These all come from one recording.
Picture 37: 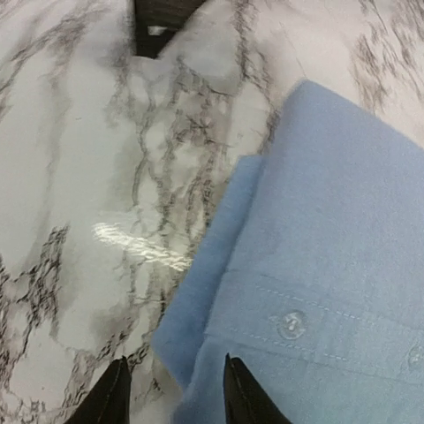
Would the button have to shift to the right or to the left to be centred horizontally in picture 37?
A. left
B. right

A

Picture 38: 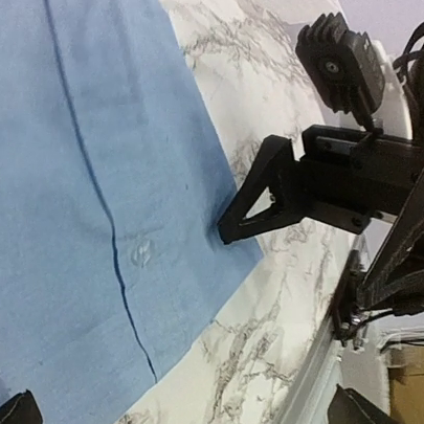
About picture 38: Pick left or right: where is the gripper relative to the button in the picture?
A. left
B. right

B

